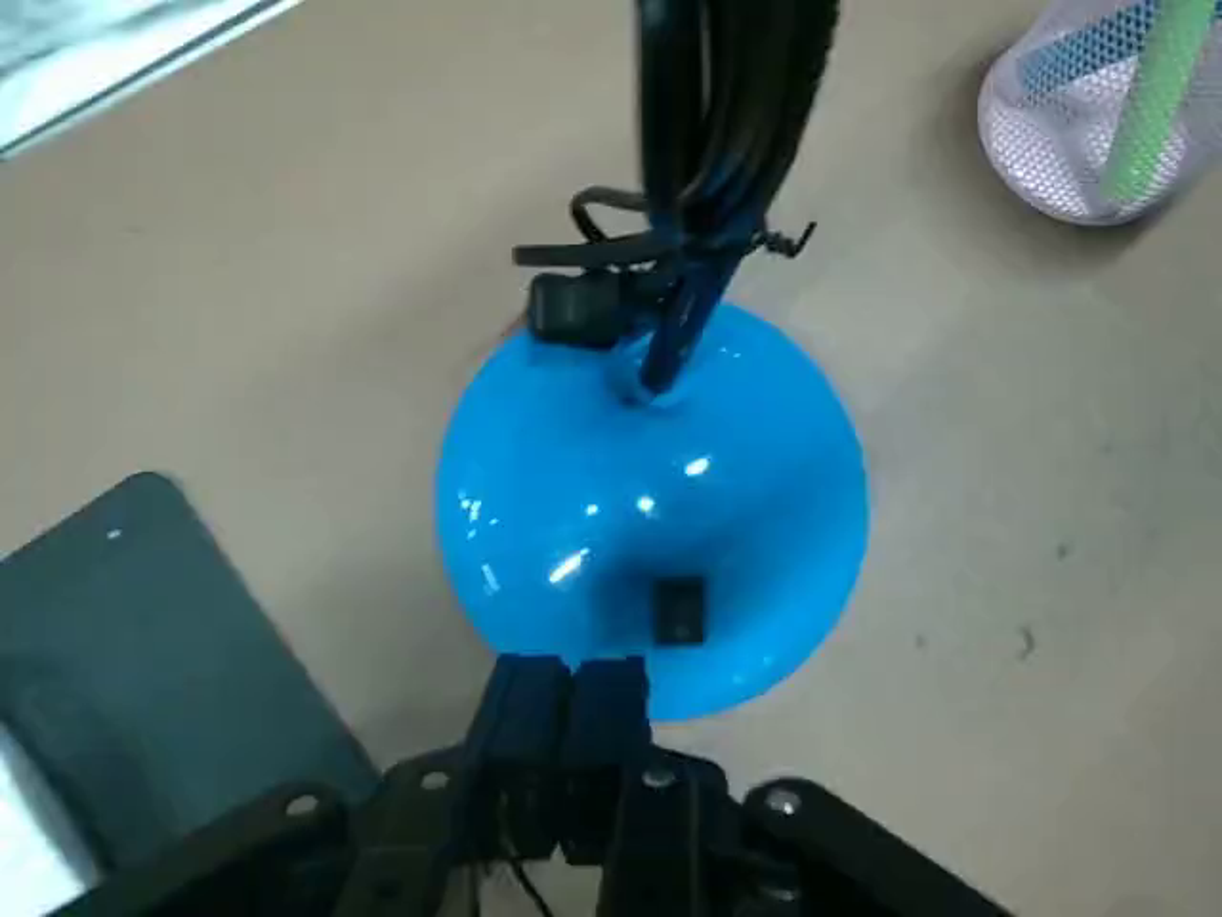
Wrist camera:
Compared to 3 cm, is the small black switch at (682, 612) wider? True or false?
False
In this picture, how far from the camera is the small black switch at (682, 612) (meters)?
The camera is 0.204 m from the small black switch at (682, 612).
